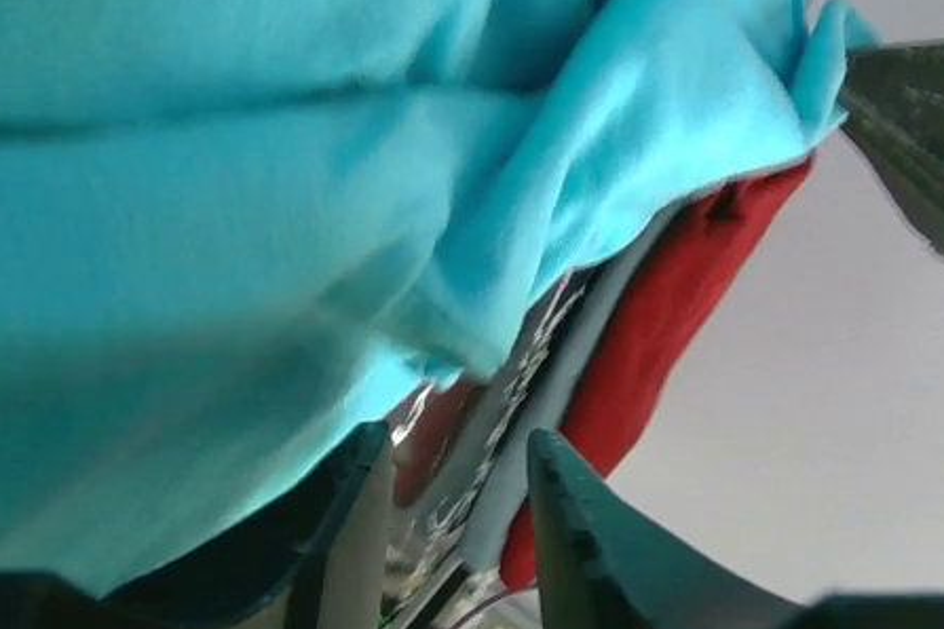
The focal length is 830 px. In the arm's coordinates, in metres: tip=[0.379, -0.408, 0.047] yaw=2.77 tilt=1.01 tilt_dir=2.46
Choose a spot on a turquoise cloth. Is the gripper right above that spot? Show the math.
Turquoise cloth: pixel (210, 129)
Going straight down, the gripper lands at: (386, 392)
Gap right in the image ≈ -0.011 m
Gap up in the image ≈ 0.083 m
Image right, in the arm's axes = (cos(yaw), sin(yaw)) = (cos(2.77), sin(2.77)) = (-0.932, 0.363)
Image up, in the arm's axes = (-sin(yaw), cos(yaw)) = (-0.363, -0.932)
Move = gap right × image right + gap up × image up = -0.011 × (-0.932, 0.363) + 0.083 × (-0.363, -0.932) = (-0.020, -0.081) m
New position = tip + move = (0.379, -0.408) + (-0.020, -0.081) = (0.359, -0.489) m
Length of the move = √((-0.020)² + (-0.081)²) = 0.083 m
Lined up (within 0.02 m)? 0.083 ≥ 0.02, so no
